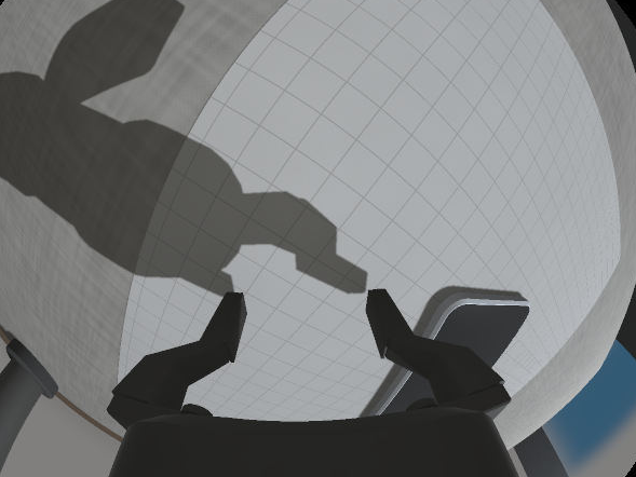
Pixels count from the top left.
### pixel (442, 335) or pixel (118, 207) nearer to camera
pixel (118, 207)

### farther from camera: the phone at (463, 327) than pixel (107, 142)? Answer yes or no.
yes

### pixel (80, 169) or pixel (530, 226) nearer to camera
pixel (80, 169)

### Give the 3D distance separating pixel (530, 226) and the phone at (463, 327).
roughly 6.0 centimetres

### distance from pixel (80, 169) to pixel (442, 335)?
roughly 17.4 centimetres

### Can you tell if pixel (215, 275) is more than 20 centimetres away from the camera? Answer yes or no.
no

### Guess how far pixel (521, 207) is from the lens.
roughly 8.3 centimetres

